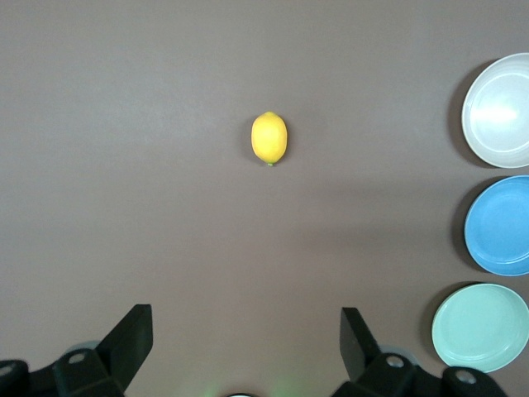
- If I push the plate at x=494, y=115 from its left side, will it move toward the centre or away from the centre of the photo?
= away from the centre
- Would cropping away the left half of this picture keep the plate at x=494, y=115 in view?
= yes
